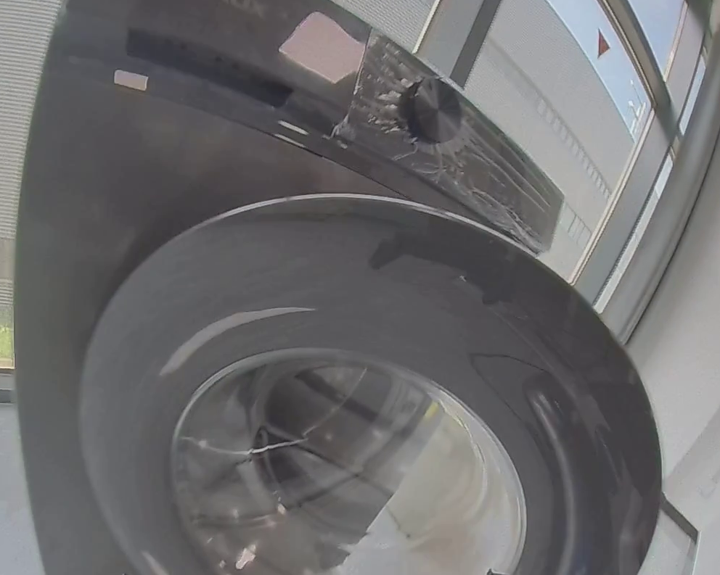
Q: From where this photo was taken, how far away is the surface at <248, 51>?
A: About 9.5 in
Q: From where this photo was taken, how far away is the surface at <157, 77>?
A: About 8.8 in
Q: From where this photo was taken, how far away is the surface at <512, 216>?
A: About 17.8 in
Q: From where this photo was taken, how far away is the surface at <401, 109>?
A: About 12.8 in
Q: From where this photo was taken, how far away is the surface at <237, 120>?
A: About 10.4 in
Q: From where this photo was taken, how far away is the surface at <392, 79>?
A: About 12.4 in
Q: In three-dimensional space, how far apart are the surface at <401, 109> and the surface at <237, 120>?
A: About 5.4 in
